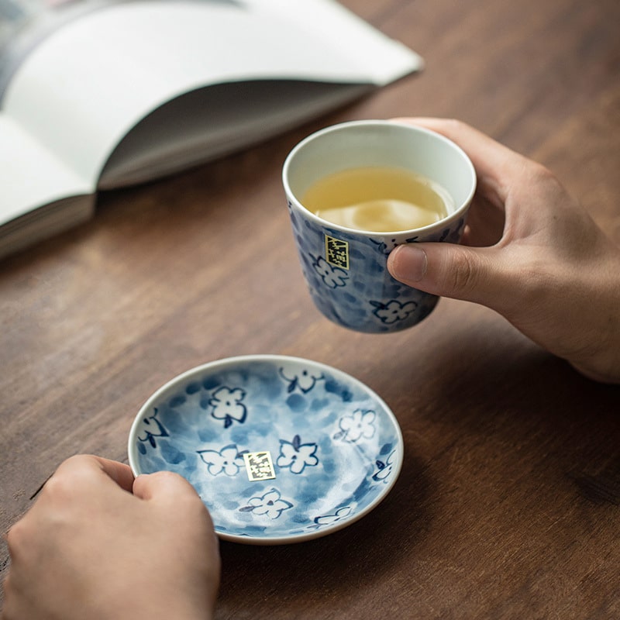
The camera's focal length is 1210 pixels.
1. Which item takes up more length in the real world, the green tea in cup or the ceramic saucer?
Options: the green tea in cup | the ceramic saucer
the ceramic saucer
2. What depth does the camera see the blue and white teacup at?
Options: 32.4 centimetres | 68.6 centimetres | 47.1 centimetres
47.1 centimetres
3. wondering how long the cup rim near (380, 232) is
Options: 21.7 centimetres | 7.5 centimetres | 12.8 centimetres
7.5 centimetres
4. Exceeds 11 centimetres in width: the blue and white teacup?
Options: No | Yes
No
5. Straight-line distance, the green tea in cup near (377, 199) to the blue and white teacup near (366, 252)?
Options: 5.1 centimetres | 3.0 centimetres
5.1 centimetres
